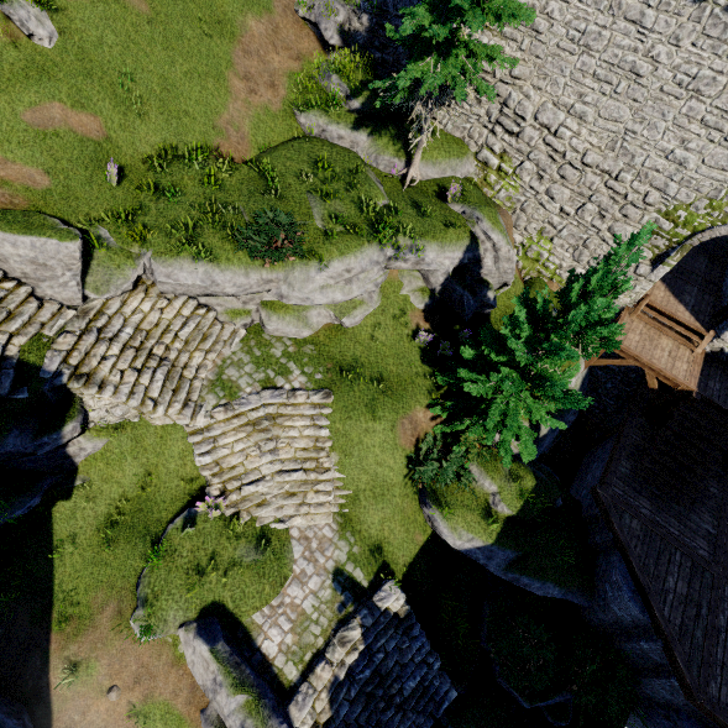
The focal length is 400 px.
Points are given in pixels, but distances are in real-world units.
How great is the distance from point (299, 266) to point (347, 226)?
1.98 meters

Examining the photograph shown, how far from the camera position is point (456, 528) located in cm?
1244

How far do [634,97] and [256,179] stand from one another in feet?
41.0

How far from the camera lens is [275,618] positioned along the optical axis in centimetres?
1066

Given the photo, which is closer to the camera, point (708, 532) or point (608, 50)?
point (608, 50)

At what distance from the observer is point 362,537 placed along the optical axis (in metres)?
12.2

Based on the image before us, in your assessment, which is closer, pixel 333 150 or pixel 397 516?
pixel 397 516

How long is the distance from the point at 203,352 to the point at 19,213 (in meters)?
5.59

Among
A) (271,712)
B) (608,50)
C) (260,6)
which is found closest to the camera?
(271,712)

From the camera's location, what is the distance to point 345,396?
493 inches

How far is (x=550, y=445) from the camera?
17.1 meters

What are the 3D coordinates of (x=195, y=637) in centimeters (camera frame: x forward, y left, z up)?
(962, 402, -652)

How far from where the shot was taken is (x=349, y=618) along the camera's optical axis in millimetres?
11063

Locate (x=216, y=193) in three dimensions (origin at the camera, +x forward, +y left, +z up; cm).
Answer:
(1281, 482, 559)

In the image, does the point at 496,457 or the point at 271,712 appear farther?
the point at 496,457

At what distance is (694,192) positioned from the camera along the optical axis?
12754mm

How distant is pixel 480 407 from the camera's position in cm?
1321

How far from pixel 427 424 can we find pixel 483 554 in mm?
4312

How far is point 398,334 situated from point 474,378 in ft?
11.0

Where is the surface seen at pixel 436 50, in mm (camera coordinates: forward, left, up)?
(11296, -2119, 9146)

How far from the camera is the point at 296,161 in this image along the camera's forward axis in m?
14.1

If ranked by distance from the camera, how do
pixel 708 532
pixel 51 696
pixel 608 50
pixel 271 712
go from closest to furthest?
pixel 271 712 → pixel 51 696 → pixel 608 50 → pixel 708 532

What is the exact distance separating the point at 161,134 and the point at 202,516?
1204 cm
